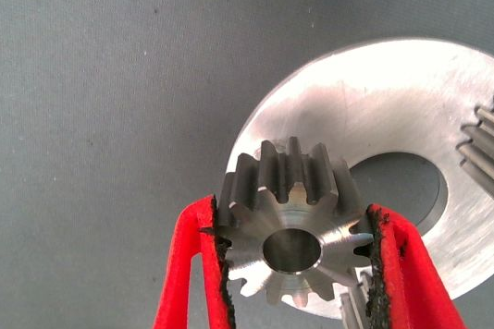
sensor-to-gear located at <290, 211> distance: 84 mm.
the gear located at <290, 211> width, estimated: 33 mm.
